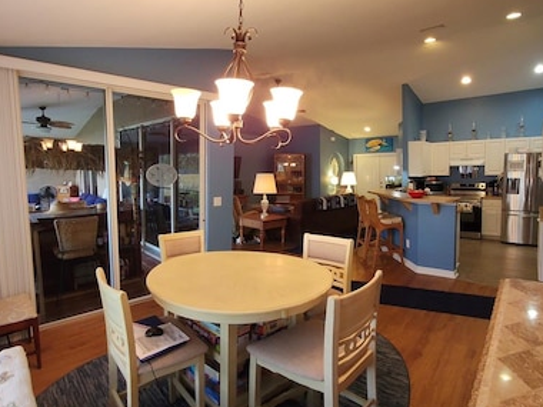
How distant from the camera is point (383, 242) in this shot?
17.2ft

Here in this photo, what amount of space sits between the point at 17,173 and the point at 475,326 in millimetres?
3951

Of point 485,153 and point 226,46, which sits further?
point 485,153

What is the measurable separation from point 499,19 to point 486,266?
317cm

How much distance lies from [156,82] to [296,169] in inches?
231

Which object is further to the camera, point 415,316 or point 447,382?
point 415,316

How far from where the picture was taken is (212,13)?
267 centimetres

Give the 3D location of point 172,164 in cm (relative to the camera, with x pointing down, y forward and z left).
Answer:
(-42, 393, 108)

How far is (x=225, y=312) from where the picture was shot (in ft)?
5.01

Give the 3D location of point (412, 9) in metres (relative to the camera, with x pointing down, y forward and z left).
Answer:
(-1.63, 2.88, -1.19)

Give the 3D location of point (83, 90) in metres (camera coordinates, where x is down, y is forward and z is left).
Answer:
(-1.01, 3.23, 1.67)

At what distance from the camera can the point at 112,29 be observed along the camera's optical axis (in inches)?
107

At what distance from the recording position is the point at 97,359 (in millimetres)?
2608

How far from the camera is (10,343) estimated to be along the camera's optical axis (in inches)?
110

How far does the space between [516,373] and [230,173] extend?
11.3ft

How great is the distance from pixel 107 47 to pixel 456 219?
424cm

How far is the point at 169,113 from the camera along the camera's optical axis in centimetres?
385

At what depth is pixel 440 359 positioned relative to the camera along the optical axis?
8.20ft

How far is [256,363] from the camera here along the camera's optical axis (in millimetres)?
1758

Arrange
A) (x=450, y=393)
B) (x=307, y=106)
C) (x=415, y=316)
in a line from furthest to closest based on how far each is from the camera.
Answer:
(x=307, y=106) > (x=415, y=316) > (x=450, y=393)

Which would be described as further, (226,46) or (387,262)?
(387,262)

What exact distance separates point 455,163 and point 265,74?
13.9 ft

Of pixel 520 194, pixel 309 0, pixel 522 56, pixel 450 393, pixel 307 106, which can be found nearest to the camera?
pixel 450 393
